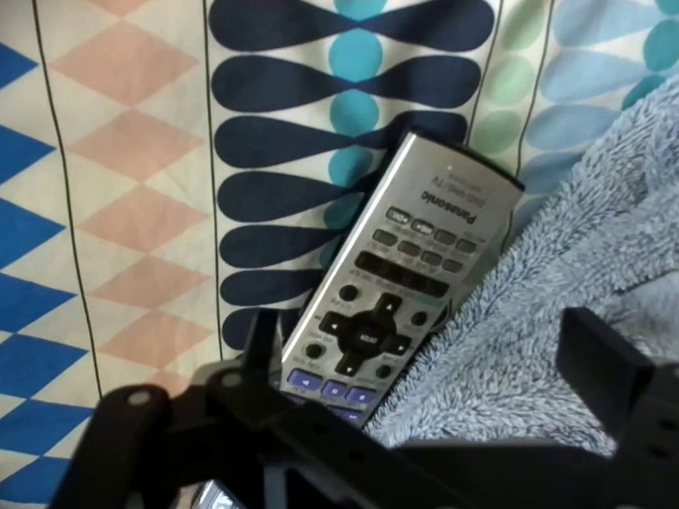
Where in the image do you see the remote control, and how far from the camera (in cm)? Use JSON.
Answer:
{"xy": [399, 275], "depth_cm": 19.4}

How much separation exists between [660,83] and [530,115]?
0.05m

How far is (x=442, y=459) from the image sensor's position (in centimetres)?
9.2

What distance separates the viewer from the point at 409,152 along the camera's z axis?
0.573 ft

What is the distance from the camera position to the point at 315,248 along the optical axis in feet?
0.64

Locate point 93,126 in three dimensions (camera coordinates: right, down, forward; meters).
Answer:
(-0.078, -0.040, 0.161)

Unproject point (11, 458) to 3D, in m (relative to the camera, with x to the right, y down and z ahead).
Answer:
(-0.122, 0.076, 0.189)

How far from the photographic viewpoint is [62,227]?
17.0 centimetres

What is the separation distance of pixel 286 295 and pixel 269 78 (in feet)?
0.26

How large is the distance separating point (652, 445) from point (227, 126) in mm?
143

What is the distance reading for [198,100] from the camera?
6.52 inches

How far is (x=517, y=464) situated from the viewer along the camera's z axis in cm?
9.1

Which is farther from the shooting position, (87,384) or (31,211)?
(87,384)

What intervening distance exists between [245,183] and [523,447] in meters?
0.12

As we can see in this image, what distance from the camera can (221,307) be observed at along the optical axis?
0.20 metres

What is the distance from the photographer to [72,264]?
6.88 inches
